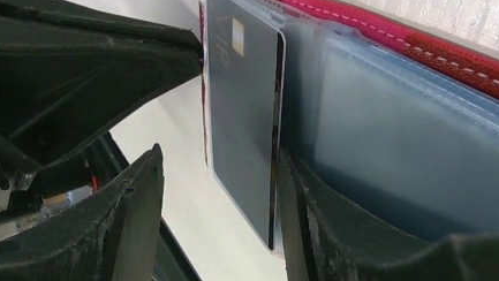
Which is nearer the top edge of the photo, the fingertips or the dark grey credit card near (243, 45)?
The dark grey credit card near (243, 45).
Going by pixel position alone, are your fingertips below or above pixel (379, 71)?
Below.
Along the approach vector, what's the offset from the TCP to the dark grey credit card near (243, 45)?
Approx. 2.7 centimeters.
